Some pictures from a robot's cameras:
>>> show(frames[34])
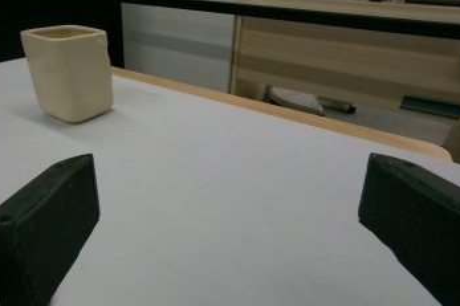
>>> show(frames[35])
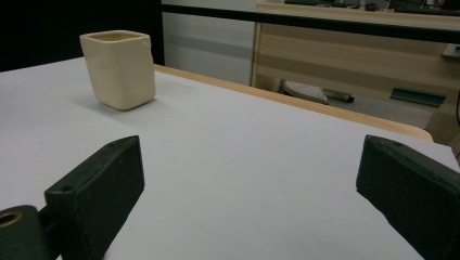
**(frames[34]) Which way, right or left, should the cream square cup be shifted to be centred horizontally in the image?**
right

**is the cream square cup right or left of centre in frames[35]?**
left

